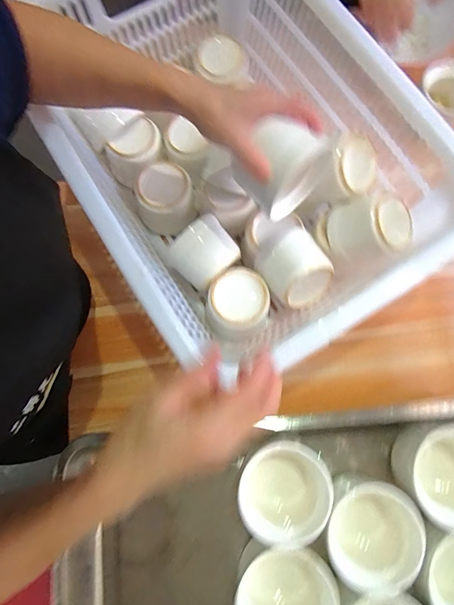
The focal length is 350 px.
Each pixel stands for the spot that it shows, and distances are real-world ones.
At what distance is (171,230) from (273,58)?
320mm

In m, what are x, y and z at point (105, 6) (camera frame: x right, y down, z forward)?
(-0.169, -0.412, 0.481)

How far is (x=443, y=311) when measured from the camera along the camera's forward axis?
0.547 meters

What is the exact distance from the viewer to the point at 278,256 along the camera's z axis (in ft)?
1.607

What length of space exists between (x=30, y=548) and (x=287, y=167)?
0.384m

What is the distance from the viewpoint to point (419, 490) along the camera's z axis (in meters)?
0.380

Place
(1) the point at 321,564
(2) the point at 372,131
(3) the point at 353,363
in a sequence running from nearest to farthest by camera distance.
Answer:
(1) the point at 321,564 < (2) the point at 372,131 < (3) the point at 353,363

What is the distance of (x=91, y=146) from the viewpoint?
0.546 metres

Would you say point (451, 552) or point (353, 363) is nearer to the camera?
point (451, 552)

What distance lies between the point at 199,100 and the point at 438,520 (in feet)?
1.614

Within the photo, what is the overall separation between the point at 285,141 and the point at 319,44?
0.240 metres

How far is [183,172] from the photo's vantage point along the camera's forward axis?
519mm

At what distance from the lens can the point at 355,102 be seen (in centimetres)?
47.4

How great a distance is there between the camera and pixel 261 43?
56.1cm

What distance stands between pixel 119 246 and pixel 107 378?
249mm

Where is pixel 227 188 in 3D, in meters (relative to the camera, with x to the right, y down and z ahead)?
(0.001, -0.165, 0.500)

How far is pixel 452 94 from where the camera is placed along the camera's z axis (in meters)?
0.592

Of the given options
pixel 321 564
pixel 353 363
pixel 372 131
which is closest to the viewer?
pixel 321 564

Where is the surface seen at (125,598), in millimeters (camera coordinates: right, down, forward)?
(-115, 337, 395)

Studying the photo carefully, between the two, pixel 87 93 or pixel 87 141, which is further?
pixel 87 141

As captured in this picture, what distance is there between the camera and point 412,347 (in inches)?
21.01

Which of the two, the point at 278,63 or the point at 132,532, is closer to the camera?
the point at 132,532

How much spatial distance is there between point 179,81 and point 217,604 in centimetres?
56.8
